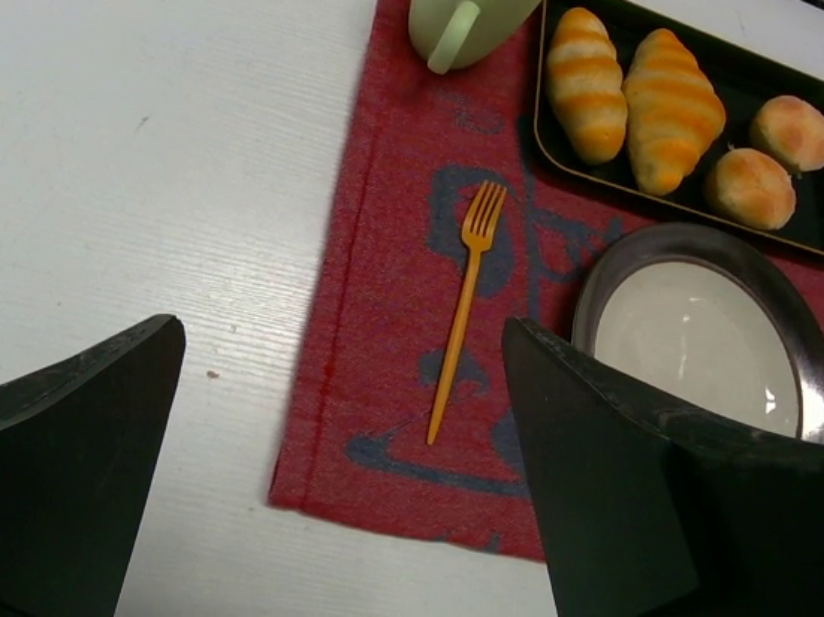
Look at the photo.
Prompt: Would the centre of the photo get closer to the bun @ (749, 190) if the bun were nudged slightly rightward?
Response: no

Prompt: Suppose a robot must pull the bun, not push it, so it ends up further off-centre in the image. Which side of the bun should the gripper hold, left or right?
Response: right

